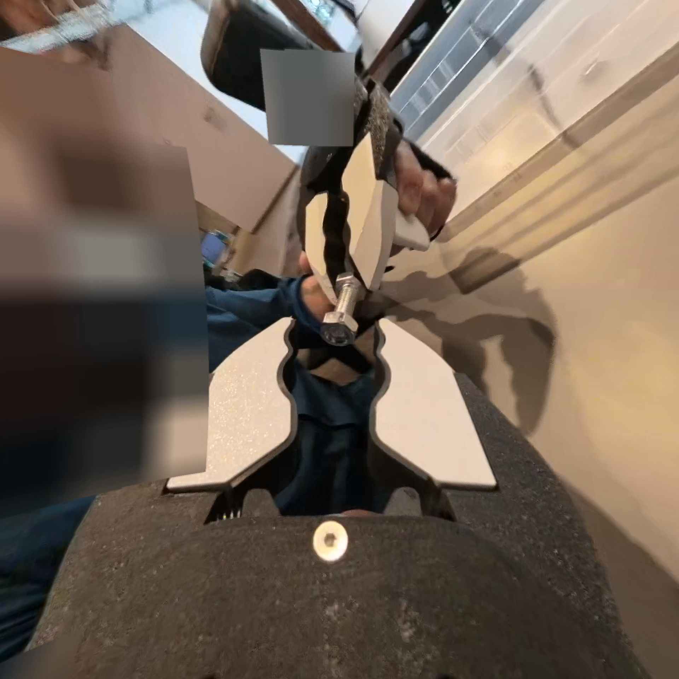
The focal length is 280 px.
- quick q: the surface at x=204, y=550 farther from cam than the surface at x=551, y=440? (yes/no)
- no
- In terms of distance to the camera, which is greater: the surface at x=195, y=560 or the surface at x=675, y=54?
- the surface at x=675, y=54
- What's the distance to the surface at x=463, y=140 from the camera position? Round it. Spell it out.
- twenty-eight centimetres
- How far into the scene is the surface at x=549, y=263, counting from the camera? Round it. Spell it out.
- twenty-five centimetres
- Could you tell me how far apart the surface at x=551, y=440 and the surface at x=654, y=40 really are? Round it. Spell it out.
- thirty-three centimetres
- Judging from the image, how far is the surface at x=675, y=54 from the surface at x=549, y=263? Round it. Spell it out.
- nineteen centimetres
